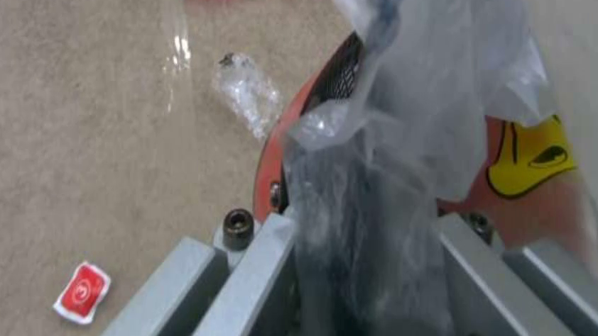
(1) Before I pick it up, is the small red square sachet at (82, 293) wider than 0.8 inches?
Solution: Yes.
